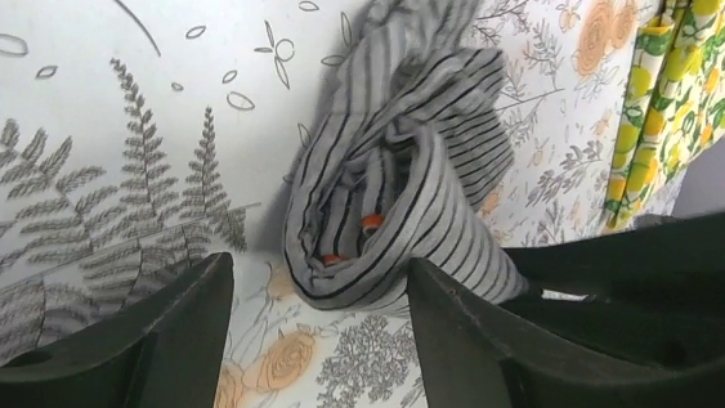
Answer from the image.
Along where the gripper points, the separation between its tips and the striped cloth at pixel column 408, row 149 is 1.4 inches.
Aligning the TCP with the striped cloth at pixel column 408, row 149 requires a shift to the right.
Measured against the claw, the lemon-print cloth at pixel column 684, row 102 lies right.
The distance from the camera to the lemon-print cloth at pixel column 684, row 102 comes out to 15.5 inches.
